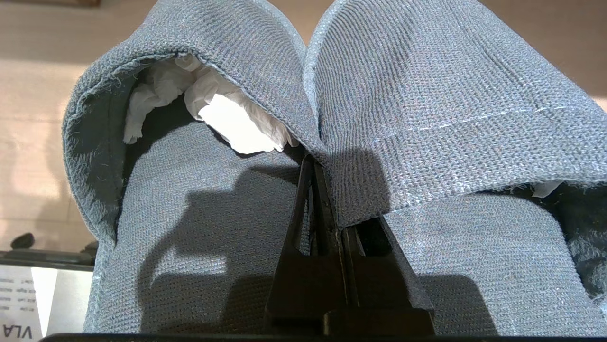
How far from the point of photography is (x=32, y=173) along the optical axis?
595 millimetres

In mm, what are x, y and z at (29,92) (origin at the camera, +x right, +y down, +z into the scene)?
(-551, -159, 614)

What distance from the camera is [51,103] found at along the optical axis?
0.612 metres

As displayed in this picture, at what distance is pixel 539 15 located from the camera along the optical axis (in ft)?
2.106

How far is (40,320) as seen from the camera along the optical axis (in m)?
0.333

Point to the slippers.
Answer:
(427, 95)

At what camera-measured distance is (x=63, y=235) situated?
581 millimetres

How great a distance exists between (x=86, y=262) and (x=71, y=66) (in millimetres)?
469

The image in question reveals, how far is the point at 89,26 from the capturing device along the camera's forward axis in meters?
0.630

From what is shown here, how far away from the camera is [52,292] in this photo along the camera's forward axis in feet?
1.099

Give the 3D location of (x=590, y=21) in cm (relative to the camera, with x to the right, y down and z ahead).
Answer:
(61.0, -31.9, 64.1)

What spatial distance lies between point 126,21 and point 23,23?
20.9cm

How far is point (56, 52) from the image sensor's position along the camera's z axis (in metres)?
0.624
